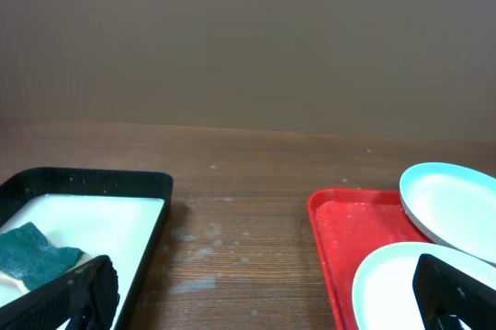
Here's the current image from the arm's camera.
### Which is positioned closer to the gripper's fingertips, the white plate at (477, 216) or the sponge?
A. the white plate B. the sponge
B

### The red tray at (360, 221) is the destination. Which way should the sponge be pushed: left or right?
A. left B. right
B

